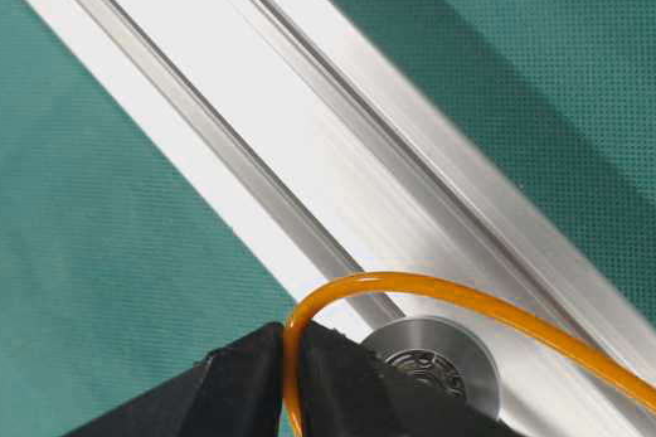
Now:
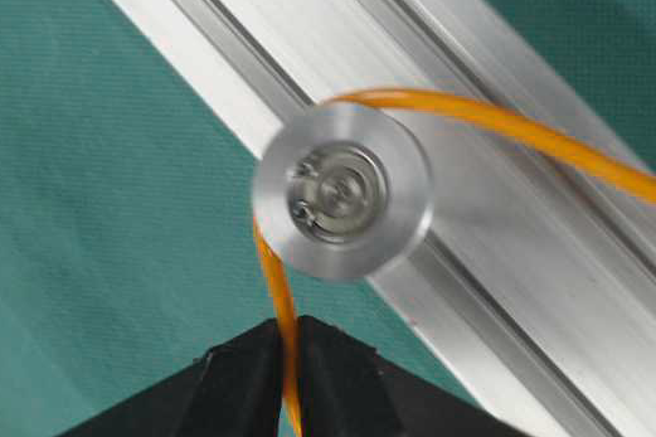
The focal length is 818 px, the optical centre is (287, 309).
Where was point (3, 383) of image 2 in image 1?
out of view
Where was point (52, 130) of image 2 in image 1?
[128, 290]
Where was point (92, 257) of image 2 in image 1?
hidden
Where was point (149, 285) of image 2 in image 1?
hidden
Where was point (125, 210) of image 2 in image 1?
[193, 366]
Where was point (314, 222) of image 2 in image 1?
hidden
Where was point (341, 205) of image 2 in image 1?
hidden
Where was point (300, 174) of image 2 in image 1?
hidden
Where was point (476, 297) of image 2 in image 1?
out of view
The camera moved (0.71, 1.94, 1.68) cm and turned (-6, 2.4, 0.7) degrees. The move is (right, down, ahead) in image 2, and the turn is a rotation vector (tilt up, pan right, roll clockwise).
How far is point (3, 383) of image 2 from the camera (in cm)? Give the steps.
Same point in image 1: out of view, so can't triangulate
Estimated depth ≈ 25.0 cm
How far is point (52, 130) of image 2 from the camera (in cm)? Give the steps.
Same point in image 1: (128, 290)
Lens distortion: small
Without the rotation = (128, 290) rotated by (6, -2.4, -0.7) degrees = (90, 205)
Shift in y = 205 − 130 = 75 px
Pixels from centre = 205 − 309 = -104 px
Depth = (focal length × move down − pixels from centre × move ahead) ÷ shift = (818 × 1.94 − (-104) × 1.68) ÷ 75 = (1586.92 − (-174.72)) ÷ 75 = 1761.64 ÷ 75 = 23.5 cm
